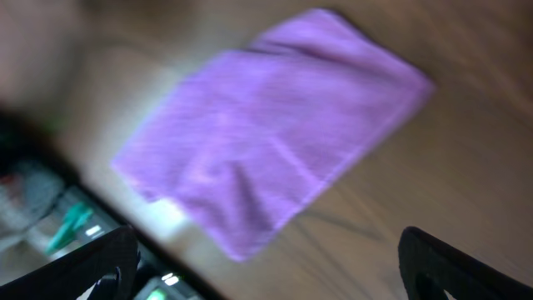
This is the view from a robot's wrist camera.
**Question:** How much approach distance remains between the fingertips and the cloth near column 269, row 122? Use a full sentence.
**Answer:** In the pointing direction, the distance still to close between the jaws and the cloth near column 269, row 122 is 0.214 m.

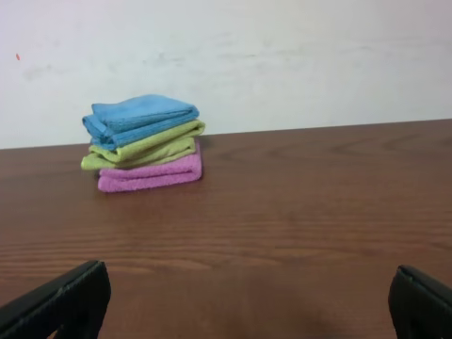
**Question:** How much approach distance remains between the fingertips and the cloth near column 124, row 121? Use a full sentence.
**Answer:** In the pointing direction, the distance still to close between the jaws and the cloth near column 124, row 121 is 0.344 m.

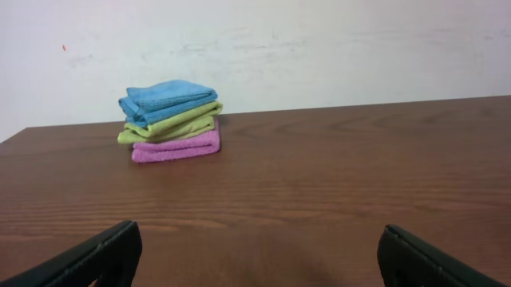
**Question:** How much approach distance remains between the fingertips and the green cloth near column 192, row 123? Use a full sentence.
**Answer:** In the pointing direction, the distance still to close between the jaws and the green cloth near column 192, row 123 is 0.380 m.

